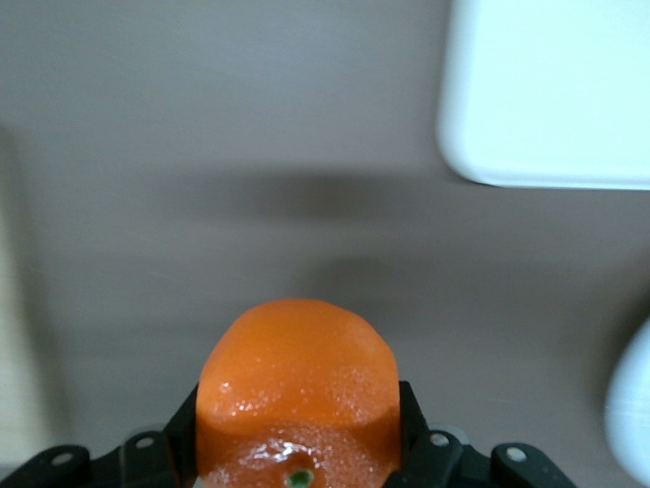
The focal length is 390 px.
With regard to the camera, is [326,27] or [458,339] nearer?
[326,27]

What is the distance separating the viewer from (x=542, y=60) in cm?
23.4

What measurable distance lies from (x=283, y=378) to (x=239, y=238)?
0.508 ft

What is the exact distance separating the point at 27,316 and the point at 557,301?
14.69 inches

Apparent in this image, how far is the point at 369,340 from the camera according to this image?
0.445 ft

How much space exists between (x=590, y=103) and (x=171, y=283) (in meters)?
0.29

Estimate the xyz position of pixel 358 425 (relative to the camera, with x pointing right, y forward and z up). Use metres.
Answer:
(0.009, 0.118, -0.053)

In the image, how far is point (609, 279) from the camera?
28.5cm

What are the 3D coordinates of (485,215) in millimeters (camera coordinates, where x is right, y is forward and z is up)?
(106, 264, 22)

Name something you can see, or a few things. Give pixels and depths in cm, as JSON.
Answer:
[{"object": "orange", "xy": [297, 385], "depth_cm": 11.6}]

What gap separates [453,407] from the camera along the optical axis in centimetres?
31.2

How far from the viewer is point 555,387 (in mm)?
312

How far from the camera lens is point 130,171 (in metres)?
0.24

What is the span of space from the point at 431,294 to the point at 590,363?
148mm

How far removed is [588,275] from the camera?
0.28 metres

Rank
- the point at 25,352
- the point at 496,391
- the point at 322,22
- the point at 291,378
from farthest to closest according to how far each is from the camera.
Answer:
the point at 496,391
the point at 25,352
the point at 322,22
the point at 291,378

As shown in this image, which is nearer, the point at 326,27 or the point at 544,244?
the point at 326,27

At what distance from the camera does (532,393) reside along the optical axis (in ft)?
1.03
